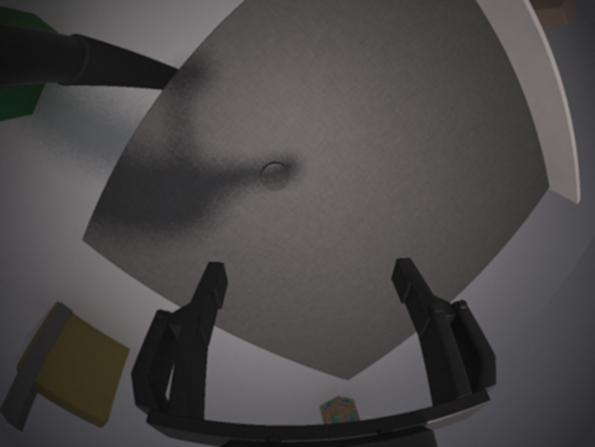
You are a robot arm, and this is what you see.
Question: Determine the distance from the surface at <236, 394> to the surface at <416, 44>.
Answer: Roughly 269.4 cm.

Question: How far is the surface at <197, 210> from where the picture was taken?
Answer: Roughly 41.6 cm.

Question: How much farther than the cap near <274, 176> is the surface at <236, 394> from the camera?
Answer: Roughly 166.2 cm.

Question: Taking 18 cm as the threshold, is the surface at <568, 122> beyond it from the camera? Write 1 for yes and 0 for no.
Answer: 1

